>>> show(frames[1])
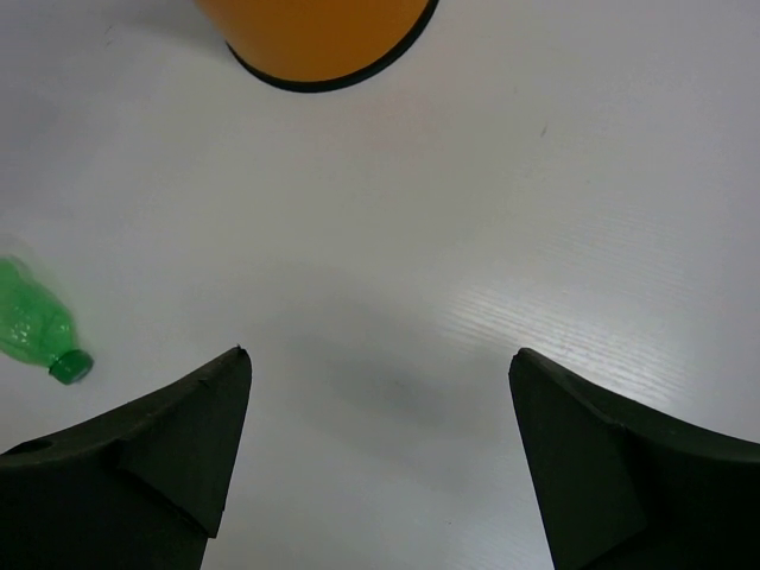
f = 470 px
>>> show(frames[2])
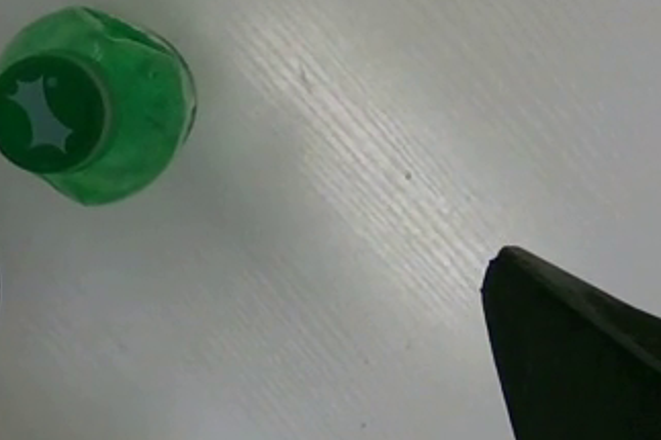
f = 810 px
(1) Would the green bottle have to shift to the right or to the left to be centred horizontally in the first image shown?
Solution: right
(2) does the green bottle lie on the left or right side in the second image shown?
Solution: left
